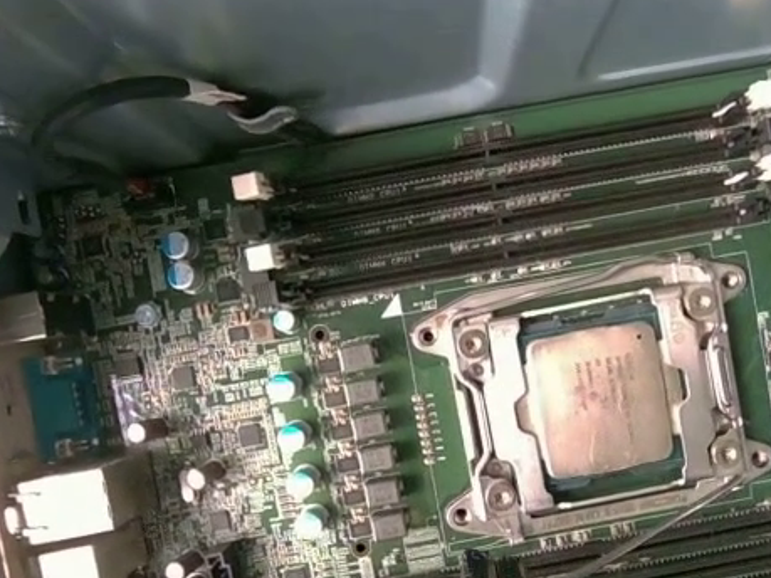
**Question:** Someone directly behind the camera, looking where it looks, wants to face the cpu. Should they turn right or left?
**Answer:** right

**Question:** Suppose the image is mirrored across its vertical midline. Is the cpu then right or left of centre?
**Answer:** left

